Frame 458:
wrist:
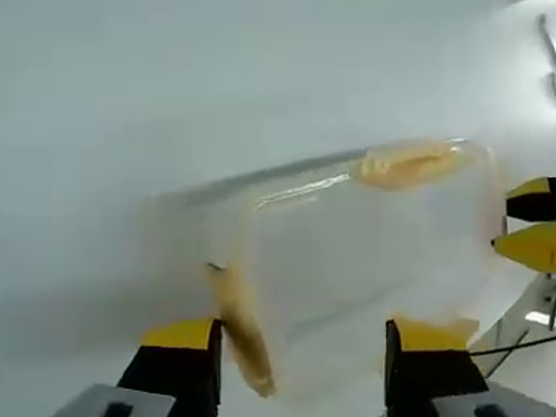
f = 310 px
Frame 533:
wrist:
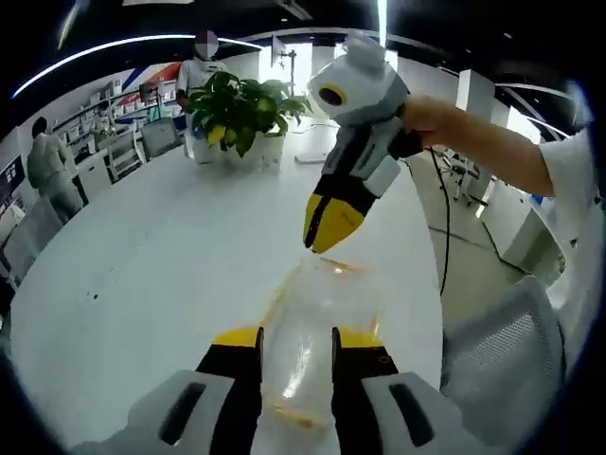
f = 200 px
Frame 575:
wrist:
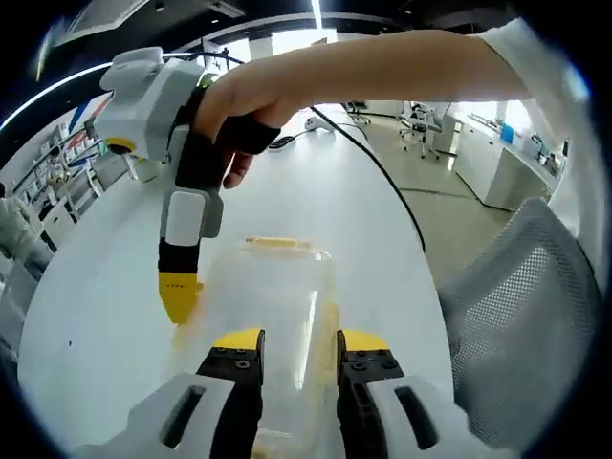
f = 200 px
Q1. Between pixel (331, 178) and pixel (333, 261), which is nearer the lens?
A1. Pixel (333, 261).

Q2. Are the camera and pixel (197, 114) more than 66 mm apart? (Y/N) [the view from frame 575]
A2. Y.

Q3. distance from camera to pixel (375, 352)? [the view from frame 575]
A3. About 84 mm.

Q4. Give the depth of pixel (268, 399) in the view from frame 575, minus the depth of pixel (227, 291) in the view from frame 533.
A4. -141 mm.

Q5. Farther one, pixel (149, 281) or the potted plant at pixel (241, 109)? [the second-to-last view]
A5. The potted plant at pixel (241, 109).

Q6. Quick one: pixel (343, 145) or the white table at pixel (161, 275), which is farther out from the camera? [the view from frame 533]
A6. The white table at pixel (161, 275).

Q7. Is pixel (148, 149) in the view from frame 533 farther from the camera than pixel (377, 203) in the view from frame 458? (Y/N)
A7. Y.

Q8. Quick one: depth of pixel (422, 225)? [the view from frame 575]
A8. About 1483 mm.

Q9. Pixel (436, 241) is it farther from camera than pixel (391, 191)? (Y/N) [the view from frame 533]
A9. Y.

